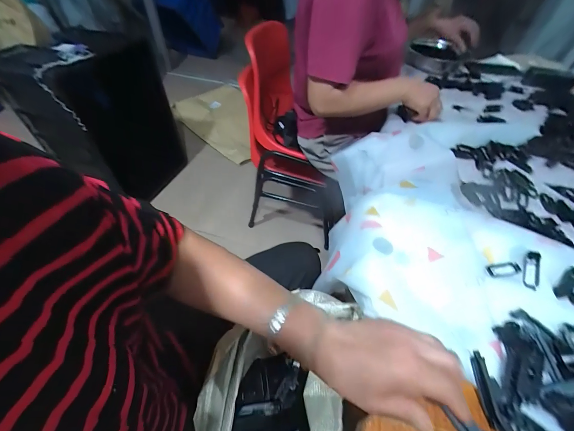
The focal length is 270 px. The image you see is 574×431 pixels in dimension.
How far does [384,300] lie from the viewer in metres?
0.357

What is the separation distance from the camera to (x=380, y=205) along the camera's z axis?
469 mm

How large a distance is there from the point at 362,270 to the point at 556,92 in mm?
877

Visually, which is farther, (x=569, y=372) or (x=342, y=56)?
(x=342, y=56)

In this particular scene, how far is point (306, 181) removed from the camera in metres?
0.949

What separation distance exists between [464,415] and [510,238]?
299mm

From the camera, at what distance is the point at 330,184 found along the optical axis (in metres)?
0.936

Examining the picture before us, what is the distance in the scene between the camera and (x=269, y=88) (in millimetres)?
1060

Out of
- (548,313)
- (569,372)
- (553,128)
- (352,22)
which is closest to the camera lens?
(569,372)

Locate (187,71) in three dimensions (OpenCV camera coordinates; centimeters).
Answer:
(-74.3, -107.1, 203.0)

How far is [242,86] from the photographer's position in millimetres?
905

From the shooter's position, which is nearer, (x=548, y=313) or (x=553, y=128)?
(x=548, y=313)

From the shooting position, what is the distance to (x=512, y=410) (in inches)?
11.16

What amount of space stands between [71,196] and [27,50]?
3.644 feet

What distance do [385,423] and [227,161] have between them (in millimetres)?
1331

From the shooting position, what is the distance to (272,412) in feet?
1.571

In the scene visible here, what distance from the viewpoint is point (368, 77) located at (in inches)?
26.39

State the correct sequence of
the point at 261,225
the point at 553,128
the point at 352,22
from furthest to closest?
the point at 261,225, the point at 553,128, the point at 352,22

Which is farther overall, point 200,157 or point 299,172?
point 200,157

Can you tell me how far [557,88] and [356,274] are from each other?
2.932 ft

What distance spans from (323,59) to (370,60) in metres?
0.111

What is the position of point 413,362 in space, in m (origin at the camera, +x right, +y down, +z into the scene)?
(0.108, 0.125, 0.232)

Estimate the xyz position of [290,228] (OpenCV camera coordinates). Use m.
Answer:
(0.016, 0.060, 1.249)
